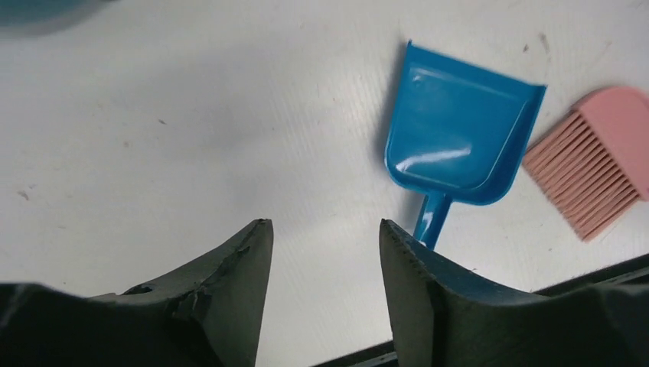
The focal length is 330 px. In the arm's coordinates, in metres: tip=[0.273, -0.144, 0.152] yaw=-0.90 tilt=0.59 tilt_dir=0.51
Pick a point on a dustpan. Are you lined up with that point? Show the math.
Dustpan: at (458, 130)
Spot straight below the gripper: (313, 167)
Offset right in the image ≈ 0.124 m
Offset up in the image ≈ 0.031 m
Image right, in the arm's axes = (cos(yaw), sin(yaw)) = (cos(-0.90), sin(-0.90)) = (0.622, -0.783)
Image up, in the arm's axes = (-sin(yaw), cos(yaw)) = (0.783, 0.622)
Move = offset right × image right + offset up × image up = 0.124 × (0.622, -0.783) + 0.031 × (0.783, 0.622) = (0.101, -0.078) m
Target = tip + move = (0.273, -0.144) + (0.101, -0.078) = (0.374, -0.222) m
Length of the move = √(0.101² + (-0.078)²) = 0.128 m
Lined up (within 0.02 m)? 0.128 ≥ 0.02, so no
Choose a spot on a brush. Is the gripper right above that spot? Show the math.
Brush: at (597, 160)
Spot straight below the gripper: (313, 167)
Offset right in the image ≈ 0.256 m
Offset up in the image ≈ 0.004 m
Image right, in the arm's axes = (cos(yaw), sin(yaw)) = (cos(-0.90), sin(-0.90)) = (0.622, -0.783)
Image up, in the arm's axes = (-sin(yaw), cos(yaw)) = (0.783, 0.622)
Move = offset right × image right + offset up × image up = 0.256 × (0.622, -0.783) + 0.004 × (0.783, 0.622) = (0.162, -0.198) m
Target = tip + move = (0.273, -0.144) + (0.162, -0.198) = (0.435, -0.342) m
Length of the move = √(0.162² + (-0.198)²) = 0.256 m
Lined up (within 0.02 m)? 0.256 ≥ 0.02, so no
